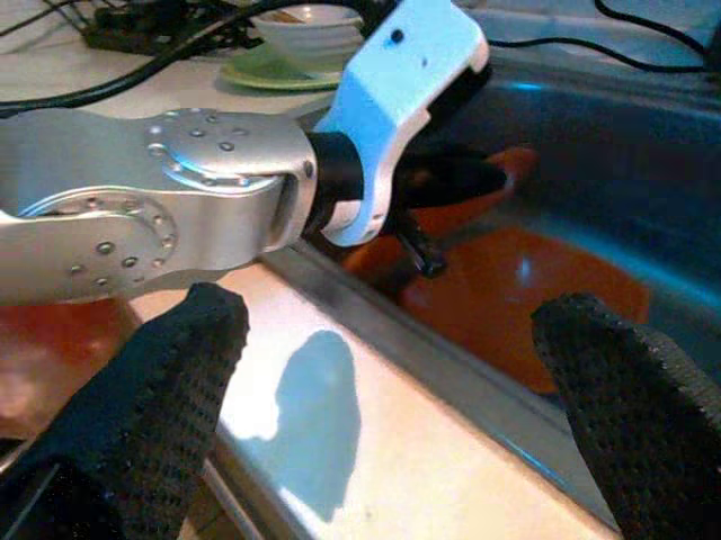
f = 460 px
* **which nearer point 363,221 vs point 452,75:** Point 452,75
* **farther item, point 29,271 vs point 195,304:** Point 29,271
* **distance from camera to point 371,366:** 19.1cm
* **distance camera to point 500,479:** 15.0cm
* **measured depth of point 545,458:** 15.4cm
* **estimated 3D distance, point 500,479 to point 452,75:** 14.4cm
